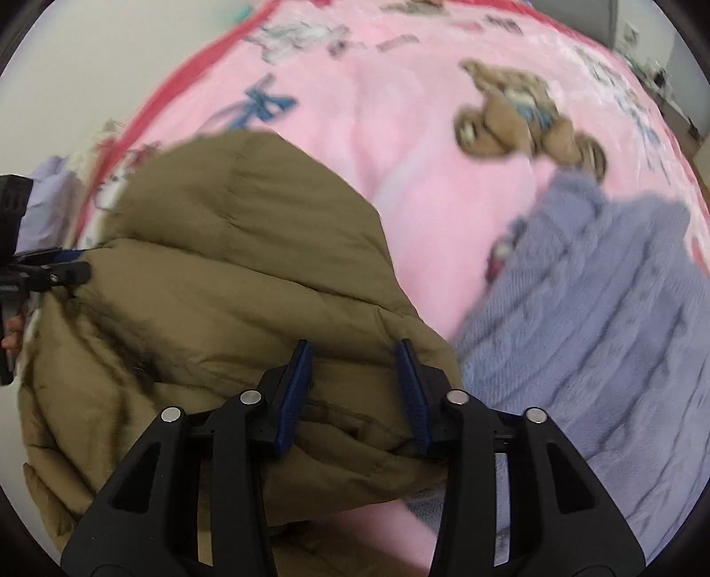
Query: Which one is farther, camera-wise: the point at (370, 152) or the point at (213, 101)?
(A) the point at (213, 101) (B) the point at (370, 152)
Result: (A)
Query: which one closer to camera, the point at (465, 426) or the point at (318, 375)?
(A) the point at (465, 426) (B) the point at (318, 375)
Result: (A)
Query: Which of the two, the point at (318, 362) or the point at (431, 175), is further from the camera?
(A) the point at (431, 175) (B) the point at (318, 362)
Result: (A)
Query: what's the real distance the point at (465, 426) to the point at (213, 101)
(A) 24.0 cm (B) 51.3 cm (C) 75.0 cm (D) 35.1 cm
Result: (B)
